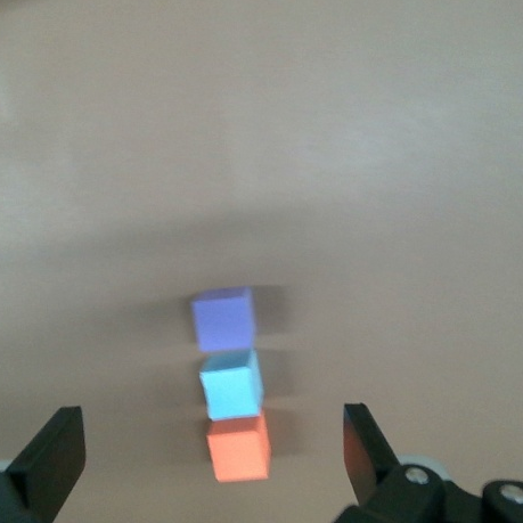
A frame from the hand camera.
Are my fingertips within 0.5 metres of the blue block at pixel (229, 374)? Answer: Yep
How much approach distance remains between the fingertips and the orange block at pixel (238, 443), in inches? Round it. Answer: 13 inches
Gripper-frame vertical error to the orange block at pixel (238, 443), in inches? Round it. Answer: Down 8 inches
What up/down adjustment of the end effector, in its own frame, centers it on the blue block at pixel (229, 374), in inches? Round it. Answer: Down 5 inches
